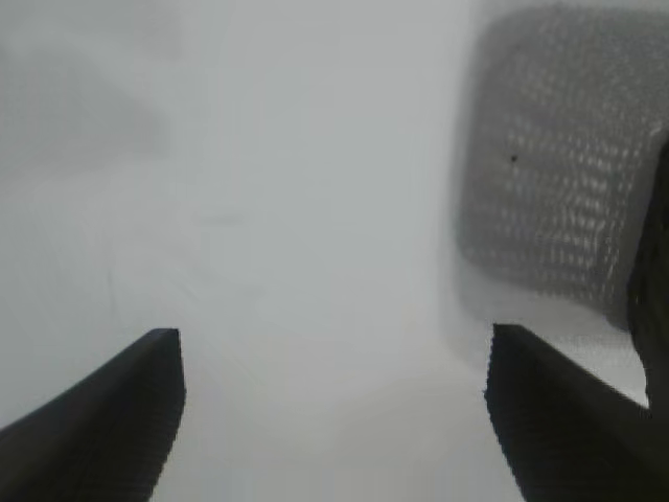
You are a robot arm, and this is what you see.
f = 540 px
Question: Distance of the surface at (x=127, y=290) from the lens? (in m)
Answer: approximately 0.305 m

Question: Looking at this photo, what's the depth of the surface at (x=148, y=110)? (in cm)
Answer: approximately 28.2 cm

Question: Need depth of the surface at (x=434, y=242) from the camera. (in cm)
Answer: approximately 30.4 cm

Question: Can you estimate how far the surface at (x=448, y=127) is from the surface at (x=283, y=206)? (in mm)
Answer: approximately 99 mm

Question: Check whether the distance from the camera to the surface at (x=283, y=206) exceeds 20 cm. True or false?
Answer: true

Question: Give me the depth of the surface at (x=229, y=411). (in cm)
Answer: approximately 32.5 cm

